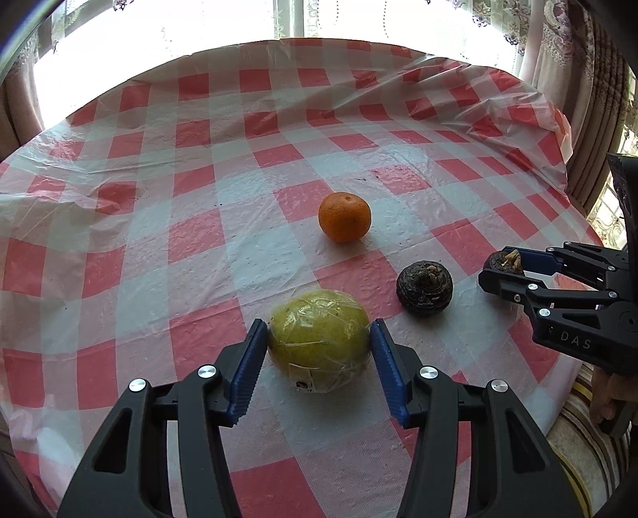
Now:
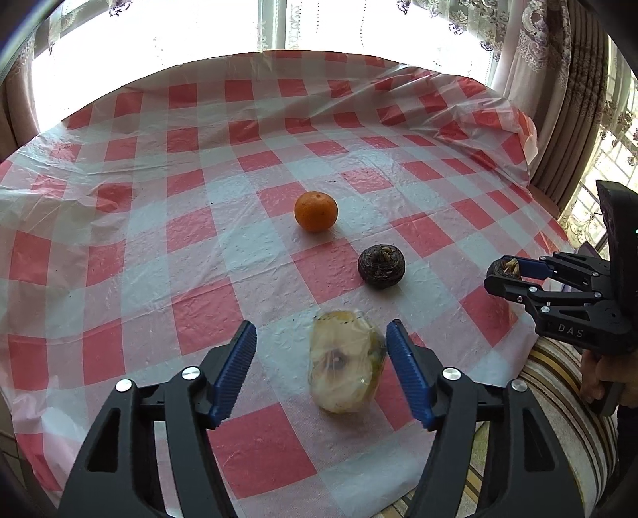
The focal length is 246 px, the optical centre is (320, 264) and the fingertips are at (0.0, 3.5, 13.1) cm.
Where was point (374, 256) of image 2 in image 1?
[418, 277]
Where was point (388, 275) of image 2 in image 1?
[434, 302]
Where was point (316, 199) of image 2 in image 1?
[345, 202]
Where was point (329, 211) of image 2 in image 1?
[361, 217]
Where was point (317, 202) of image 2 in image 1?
[347, 206]
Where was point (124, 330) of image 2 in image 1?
[118, 354]
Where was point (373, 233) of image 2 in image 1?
[412, 244]
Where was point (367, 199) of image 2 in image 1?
[403, 201]
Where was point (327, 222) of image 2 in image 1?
[359, 231]
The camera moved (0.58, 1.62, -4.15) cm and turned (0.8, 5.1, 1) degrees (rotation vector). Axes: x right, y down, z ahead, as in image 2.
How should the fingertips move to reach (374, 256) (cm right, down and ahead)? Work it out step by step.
Match in image 1: (418, 277)
Lens distortion: small
With the camera's turn undone = (418, 277) rotated by (-0.8, -5.1, -1) degrees = (394, 279)
Shift in y = 279 − 256 = 23 px
Pixels from centre = 279 − 264 = 15 px
Depth = (focal length × move down − pixels from centre × move ahead) / shift = (246 × 1.62 − 15 × (-4.15)) / 23 = (398.52 − (-62.25)) / 23 = 460.77 / 23 = 20.0 cm
Right of the camera = (x − centre x) × depth / focal length = (374 − 320) × 20.0 / 246 = 4.4 cm
Down from the camera = (y − centre y) × depth / focal length = (256 − 264) × 20.0 / 246 = -0.7 cm
From the fingertips = (right, down, depth) − fingertips = (4.4, -0.7, 20.0) − (0.0, 3.5, 13.1) = (4.4, -4.2, 6.9) cm
Would the fingertips close on that exact spot? no
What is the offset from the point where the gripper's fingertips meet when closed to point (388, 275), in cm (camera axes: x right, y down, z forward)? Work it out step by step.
Match in image 1: (434, 302)
Lens distortion: too large to triangulate
Depth by eye ≈ 18.9 cm
Right of the camera = (x − centre x) × depth / focal length = (388 − 320) × 18.9 / 246 = 5.2 cm
Down from the camera = (y − centre y) × depth / focal length = (275 − 264) × 18.9 / 246 = 0.8 cm
From the fingertips = (right, down, depth) − fingertips = (5.2, 0.8, 18.9) − (0.0, 3.5, 13.1) = (5.2, -2.7, 5.8) cm
Would the fingertips close on that exact spot? no
